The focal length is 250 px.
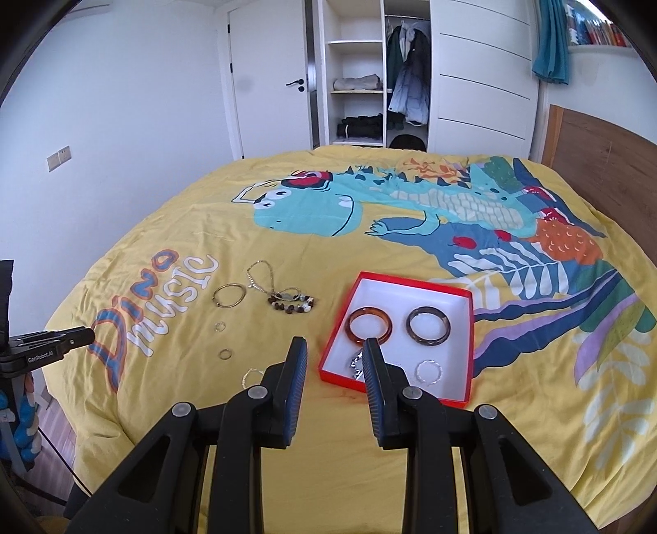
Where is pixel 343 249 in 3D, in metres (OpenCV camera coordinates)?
(0.020, -0.066, 0.550)

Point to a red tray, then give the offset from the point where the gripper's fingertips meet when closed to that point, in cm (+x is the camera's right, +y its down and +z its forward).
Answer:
(460, 293), offset (21.8, -1.4, 27.2)

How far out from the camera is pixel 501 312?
0.391 metres

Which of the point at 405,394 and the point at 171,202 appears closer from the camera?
the point at 405,394

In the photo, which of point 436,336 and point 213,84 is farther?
point 213,84

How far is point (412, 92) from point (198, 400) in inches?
68.90

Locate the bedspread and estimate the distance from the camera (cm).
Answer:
(230,230), 64.4 cm

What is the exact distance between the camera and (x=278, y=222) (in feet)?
2.162

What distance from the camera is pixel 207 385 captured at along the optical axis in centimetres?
32.4

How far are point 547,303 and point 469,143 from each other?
52.94 inches

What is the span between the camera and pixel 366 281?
1.500 feet

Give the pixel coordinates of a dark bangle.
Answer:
[428,327]

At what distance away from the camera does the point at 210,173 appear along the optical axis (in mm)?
1168

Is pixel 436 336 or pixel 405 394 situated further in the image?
pixel 436 336

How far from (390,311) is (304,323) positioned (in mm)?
145

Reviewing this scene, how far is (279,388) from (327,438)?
249 millimetres

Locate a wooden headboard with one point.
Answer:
(600, 160)

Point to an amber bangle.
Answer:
[370, 325]

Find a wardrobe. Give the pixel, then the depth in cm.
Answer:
(357, 74), 150.3 cm

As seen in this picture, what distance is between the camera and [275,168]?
41.47 inches

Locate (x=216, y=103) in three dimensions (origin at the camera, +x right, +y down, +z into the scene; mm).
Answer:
(-1121, -1684, 1782)

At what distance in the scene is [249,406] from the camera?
0.070m

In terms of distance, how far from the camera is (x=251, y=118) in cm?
193.7
